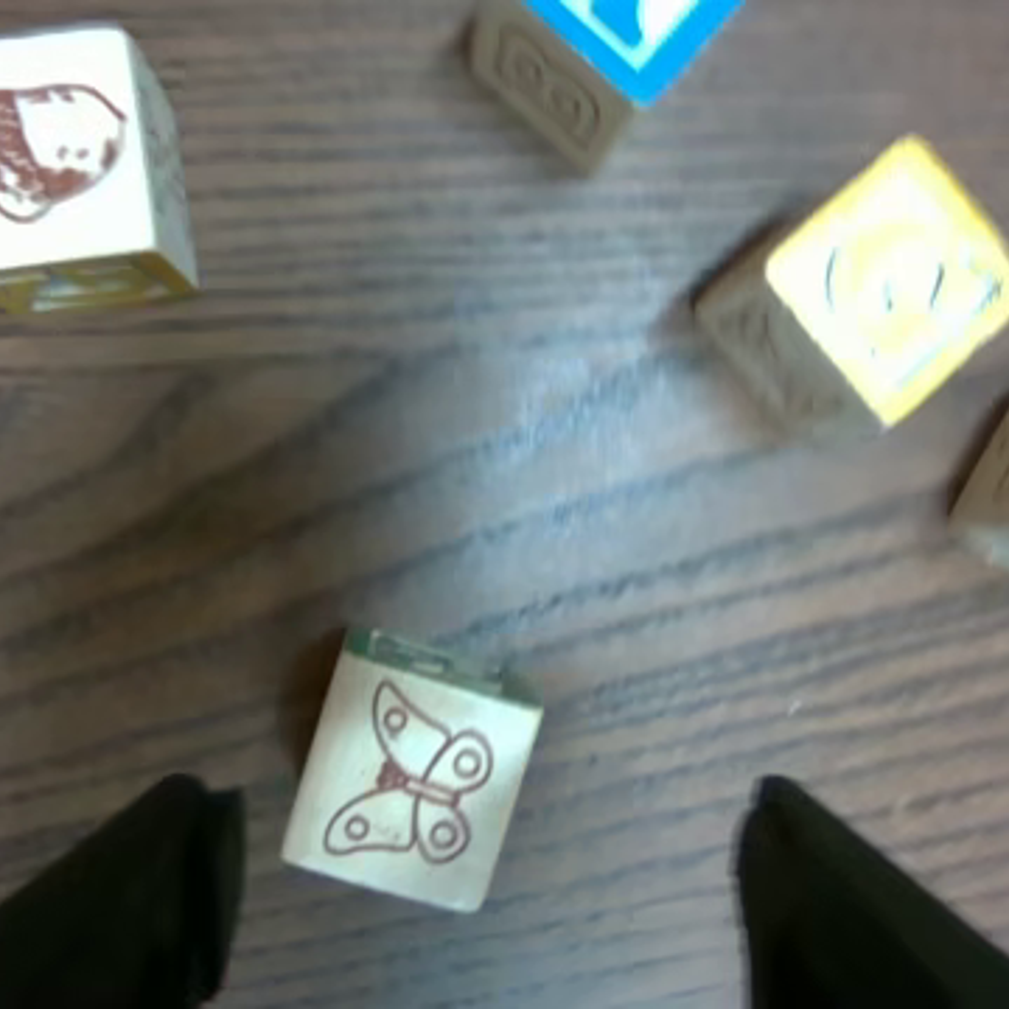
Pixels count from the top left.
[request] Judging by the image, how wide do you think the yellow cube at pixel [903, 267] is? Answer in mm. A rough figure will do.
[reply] 30 mm
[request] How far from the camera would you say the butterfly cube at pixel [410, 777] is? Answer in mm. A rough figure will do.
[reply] 125 mm
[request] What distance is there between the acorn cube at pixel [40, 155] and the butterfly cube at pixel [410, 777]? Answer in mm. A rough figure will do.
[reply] 97 mm
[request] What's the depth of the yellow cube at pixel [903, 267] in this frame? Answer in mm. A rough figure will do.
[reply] 128 mm
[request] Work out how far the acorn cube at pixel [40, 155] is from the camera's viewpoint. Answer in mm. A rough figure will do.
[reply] 120 mm
